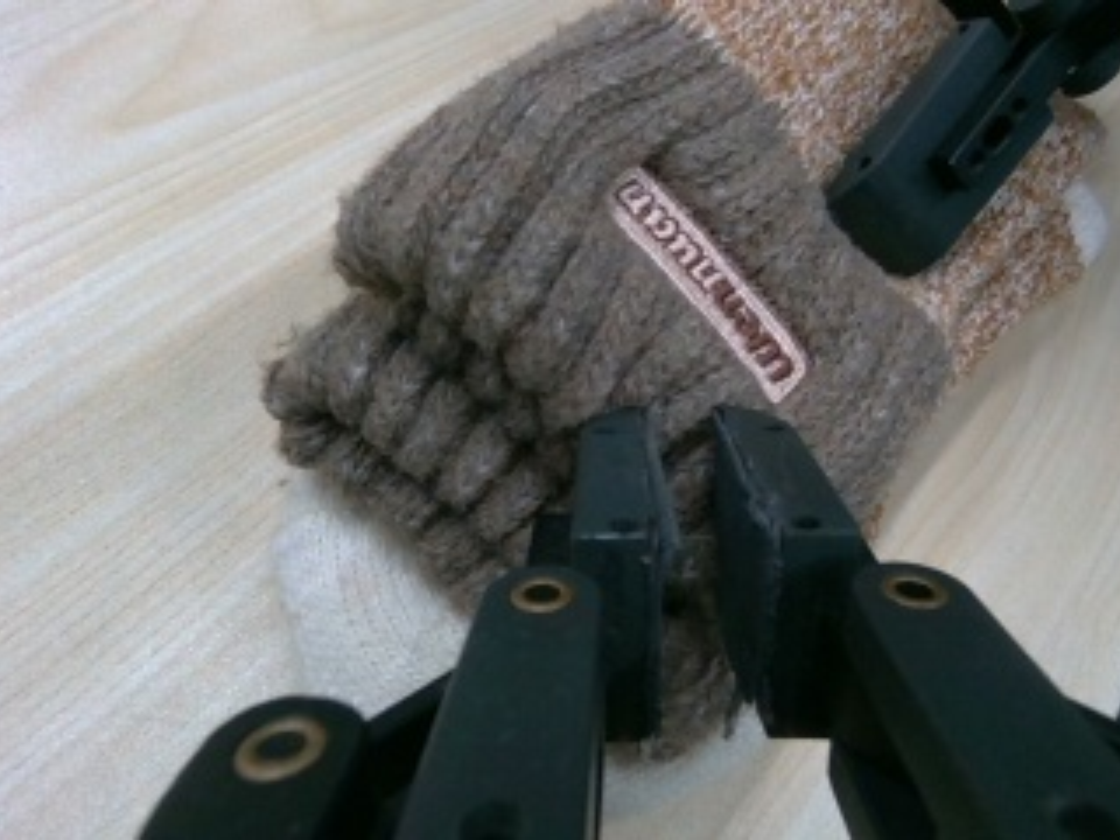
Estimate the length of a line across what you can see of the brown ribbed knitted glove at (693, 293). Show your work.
Real span ≈ 9.0 cm
Endpoints: (460, 96), (896, 464)
Apparent span = √((896 − 460)² + (464 − 96)²) = 571 px
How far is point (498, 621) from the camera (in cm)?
6.7
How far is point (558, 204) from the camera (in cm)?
10.2
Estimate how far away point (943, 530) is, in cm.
16.6
